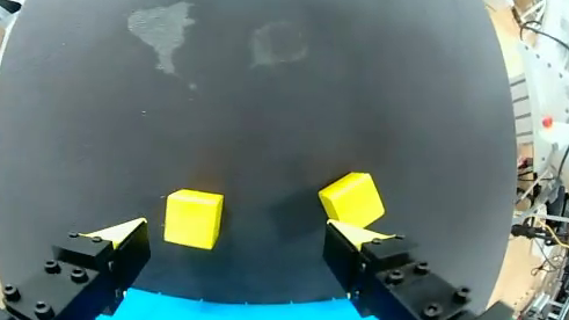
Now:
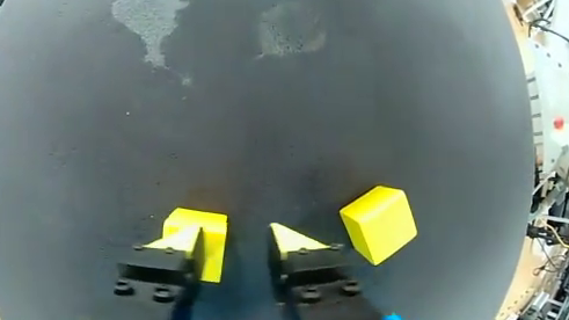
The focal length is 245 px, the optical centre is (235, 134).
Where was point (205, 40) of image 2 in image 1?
[208, 52]
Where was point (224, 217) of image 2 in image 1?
[220, 196]
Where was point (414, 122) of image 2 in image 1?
[387, 120]
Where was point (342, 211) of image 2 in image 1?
[320, 192]
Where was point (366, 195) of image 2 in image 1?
[341, 179]
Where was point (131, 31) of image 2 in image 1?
[145, 43]
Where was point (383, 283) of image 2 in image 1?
hidden
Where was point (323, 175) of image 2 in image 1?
[304, 164]
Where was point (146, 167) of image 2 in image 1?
[158, 156]
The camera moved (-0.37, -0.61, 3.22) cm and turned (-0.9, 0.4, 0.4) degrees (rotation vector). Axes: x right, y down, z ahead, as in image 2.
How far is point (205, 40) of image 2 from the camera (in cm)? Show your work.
Same point in image 1: (208, 52)
Lens distortion: too large to triangulate
Depth by eye ≈ 14.5 cm
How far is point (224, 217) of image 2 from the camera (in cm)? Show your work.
Same point in image 1: (220, 196)
Lens distortion: small
Corrected for the turn = (220, 196) rotated by (0.9, -0.4, -0.4) degrees = (219, 192)
Shift in y = 192 - 217 = -25 px
Pixels from centre = 192 - 134 = 58 px
Depth = (focal length × move down - pixels from centre × move ahead) / shift = (245 × (-0.61) - 58 × 3.22) / (-25) = (-149.45 - 186.76) / (-25) = -336.21 / (-25) = 13.4 cm
